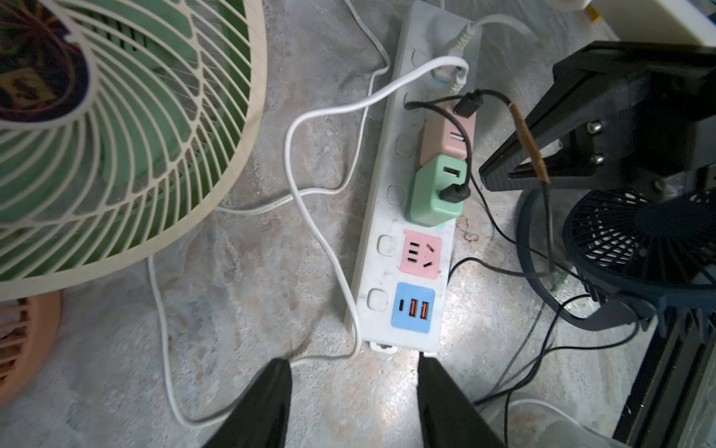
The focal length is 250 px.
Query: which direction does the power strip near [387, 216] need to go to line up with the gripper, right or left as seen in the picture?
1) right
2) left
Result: 2
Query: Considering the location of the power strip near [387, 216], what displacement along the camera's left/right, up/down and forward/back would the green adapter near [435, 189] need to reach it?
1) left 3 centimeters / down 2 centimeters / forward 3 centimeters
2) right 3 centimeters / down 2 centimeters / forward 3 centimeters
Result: 1
